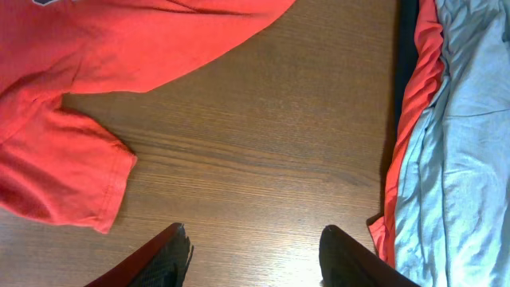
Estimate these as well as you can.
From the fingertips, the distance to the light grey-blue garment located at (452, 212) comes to 0.34 meters.
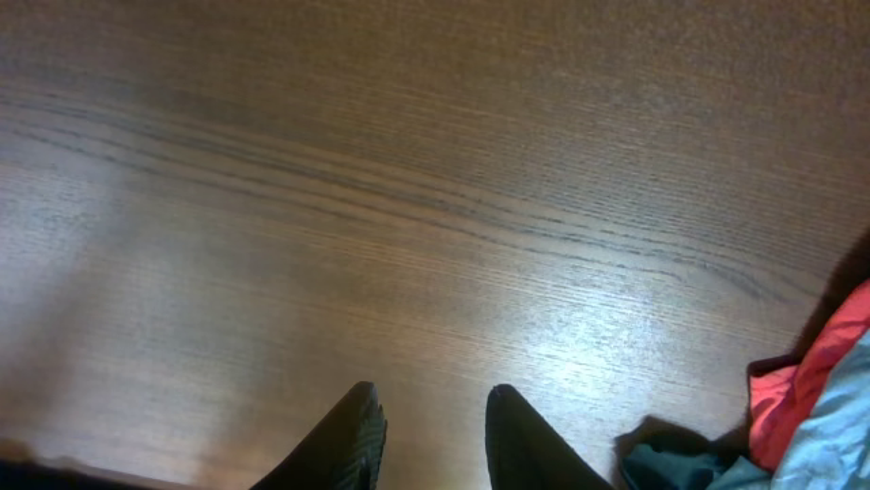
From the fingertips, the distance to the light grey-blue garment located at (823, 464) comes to 0.31 meters.
